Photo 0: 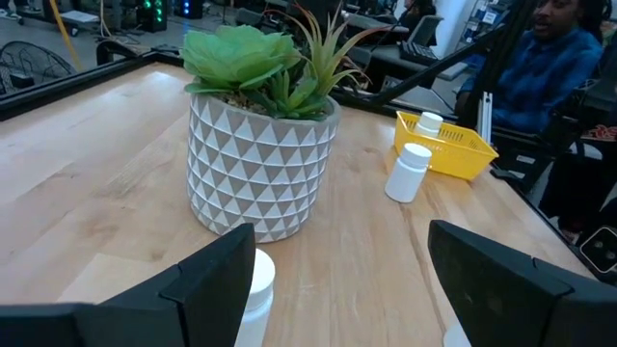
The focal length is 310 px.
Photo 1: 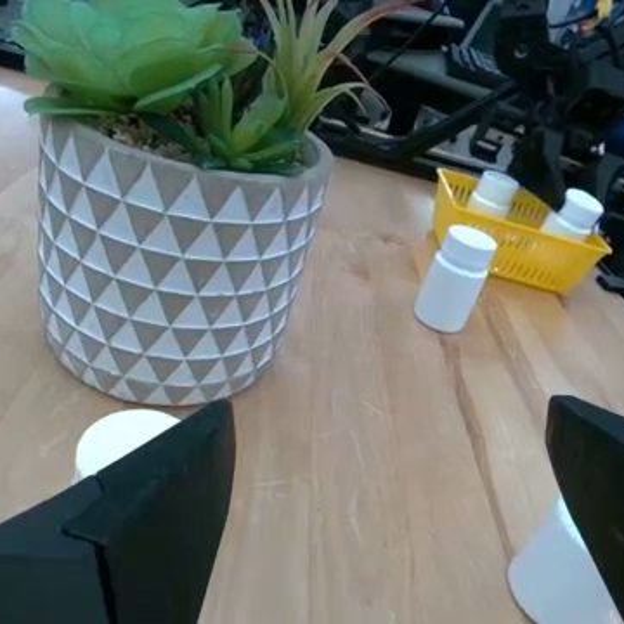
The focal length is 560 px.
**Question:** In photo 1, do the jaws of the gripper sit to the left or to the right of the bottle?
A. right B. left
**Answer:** B

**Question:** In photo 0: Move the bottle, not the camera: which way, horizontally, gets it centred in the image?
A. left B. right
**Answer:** A

